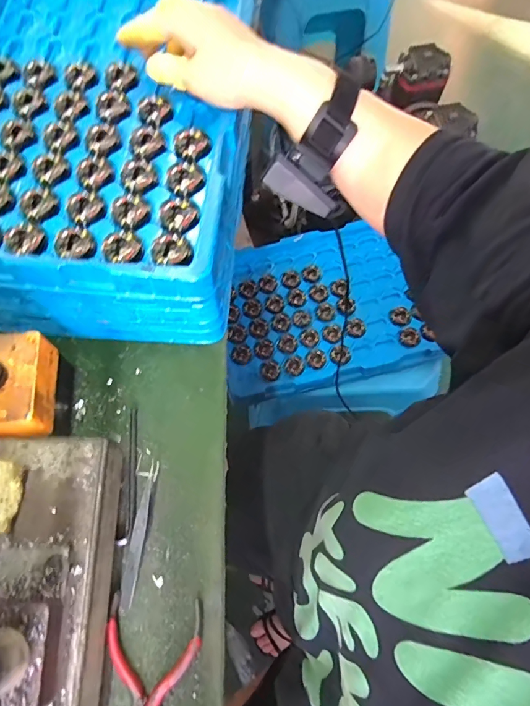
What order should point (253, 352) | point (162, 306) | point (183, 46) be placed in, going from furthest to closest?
point (253, 352), point (183, 46), point (162, 306)

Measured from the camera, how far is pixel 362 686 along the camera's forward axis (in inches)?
8.61

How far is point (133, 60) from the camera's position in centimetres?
43.3

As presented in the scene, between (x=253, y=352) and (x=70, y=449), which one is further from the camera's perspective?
(x=253, y=352)

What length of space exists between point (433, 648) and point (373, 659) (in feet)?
0.134

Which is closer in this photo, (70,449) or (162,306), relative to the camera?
(70,449)

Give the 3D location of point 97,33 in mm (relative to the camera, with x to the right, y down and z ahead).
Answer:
(-169, -311, 457)

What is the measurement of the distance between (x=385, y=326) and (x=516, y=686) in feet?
1.915

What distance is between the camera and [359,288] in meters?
0.741

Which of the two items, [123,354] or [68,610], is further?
[123,354]

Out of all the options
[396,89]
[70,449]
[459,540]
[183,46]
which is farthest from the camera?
[396,89]

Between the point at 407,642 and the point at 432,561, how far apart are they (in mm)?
45

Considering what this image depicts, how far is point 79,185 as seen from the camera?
0.369m

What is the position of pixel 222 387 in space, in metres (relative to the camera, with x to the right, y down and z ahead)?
(-0.040, 0.035, 0.384)

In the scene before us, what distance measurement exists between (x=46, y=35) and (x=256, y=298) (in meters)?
0.411

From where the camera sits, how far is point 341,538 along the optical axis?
0.255m

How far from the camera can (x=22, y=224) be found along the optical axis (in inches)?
13.61

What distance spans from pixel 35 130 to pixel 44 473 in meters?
0.309

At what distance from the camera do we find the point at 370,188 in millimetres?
390

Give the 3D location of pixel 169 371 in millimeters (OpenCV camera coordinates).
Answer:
(-88, 20, 377)

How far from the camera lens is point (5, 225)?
348mm

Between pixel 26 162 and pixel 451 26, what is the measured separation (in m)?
1.951

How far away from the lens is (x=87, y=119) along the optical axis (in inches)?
15.97
